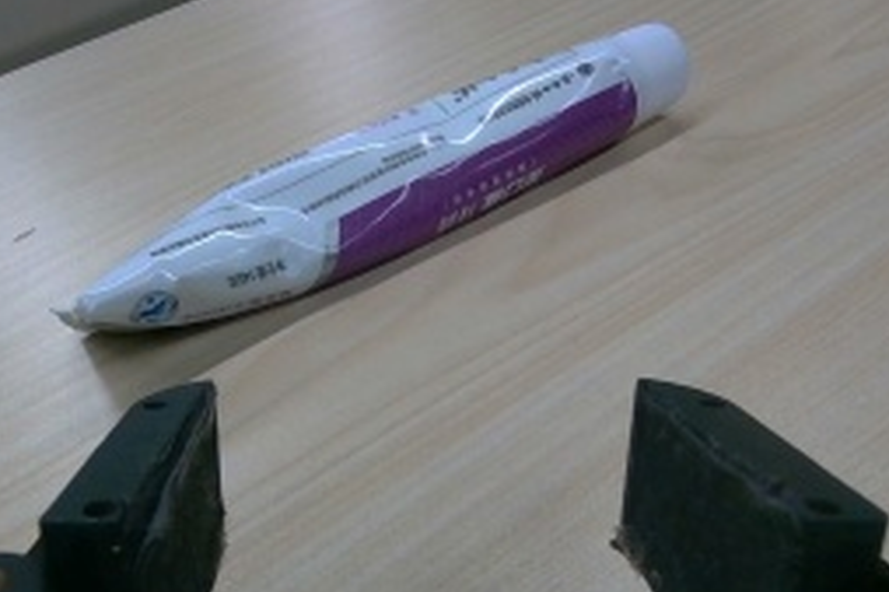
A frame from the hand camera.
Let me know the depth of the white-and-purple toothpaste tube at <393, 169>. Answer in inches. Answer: Close to 8.1 inches.
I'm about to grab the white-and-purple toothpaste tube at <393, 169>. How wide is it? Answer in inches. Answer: I'd say 1.4 inches.
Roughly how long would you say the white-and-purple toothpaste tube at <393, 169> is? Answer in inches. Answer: About 7.5 inches.
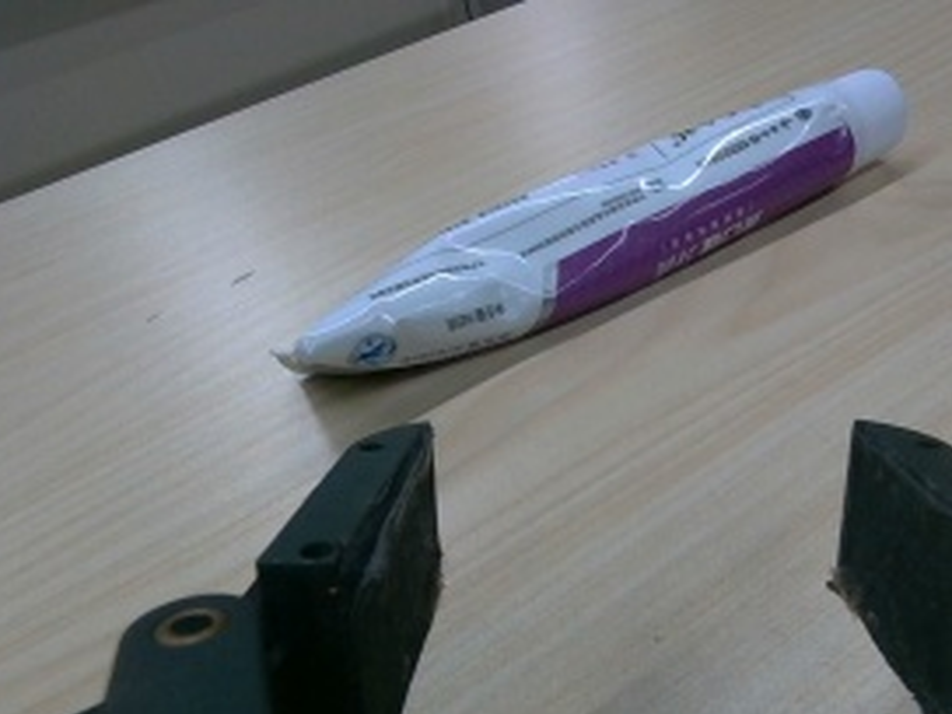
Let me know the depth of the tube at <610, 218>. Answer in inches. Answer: Close to 8.1 inches.
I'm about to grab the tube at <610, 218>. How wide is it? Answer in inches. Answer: I'd say 1.4 inches.
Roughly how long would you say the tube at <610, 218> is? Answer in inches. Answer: About 7.5 inches.
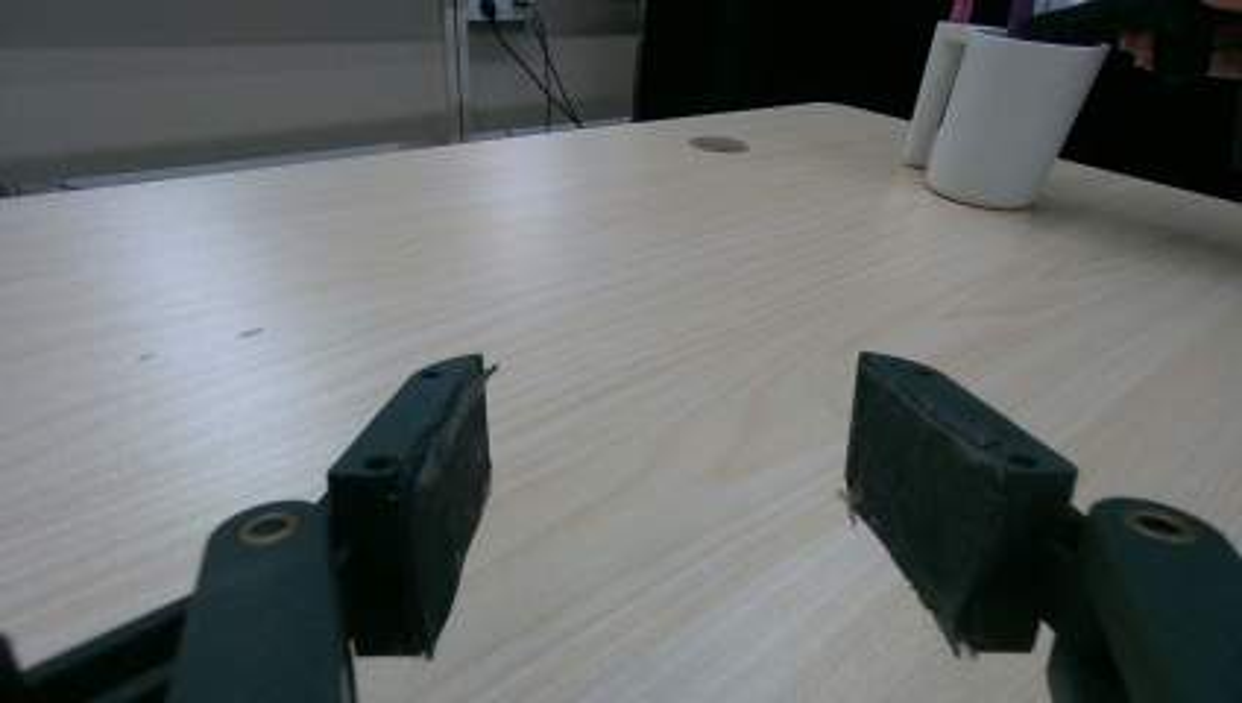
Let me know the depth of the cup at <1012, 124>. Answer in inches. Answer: Close to 14.7 inches.
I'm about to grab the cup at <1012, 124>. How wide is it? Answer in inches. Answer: I'd say 4.0 inches.
